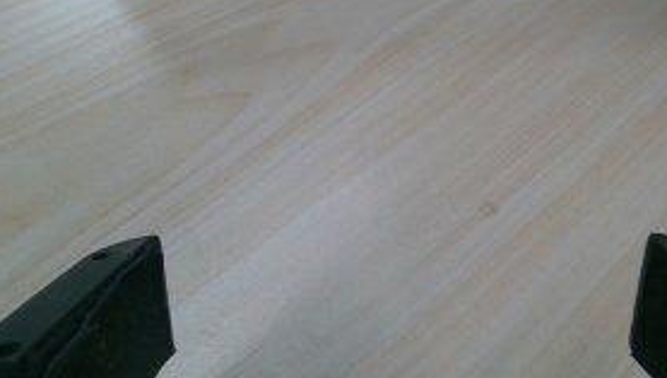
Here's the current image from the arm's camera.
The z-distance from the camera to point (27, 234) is 0.156 metres.
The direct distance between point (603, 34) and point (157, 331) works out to 0.221 metres.
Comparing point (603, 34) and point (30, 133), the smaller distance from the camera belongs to point (30, 133).
